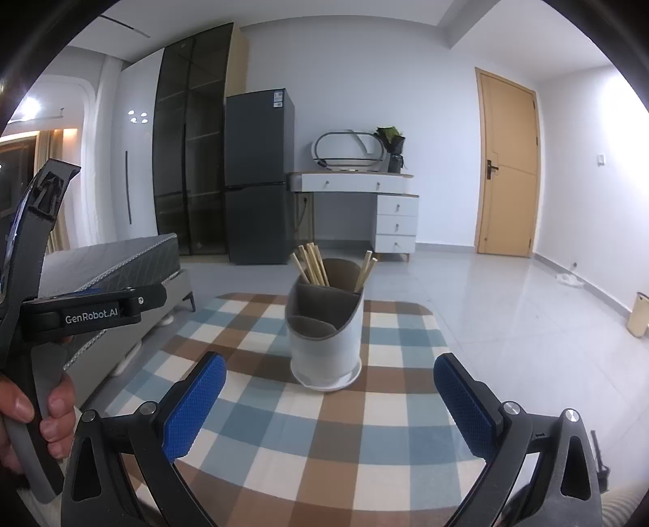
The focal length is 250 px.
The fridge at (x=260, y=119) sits 1.502 m from the camera.
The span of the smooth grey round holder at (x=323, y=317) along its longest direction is 0.201 m.
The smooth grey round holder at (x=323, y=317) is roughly 0.104 m across.
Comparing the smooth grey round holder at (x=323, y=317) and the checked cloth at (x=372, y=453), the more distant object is the smooth grey round holder.
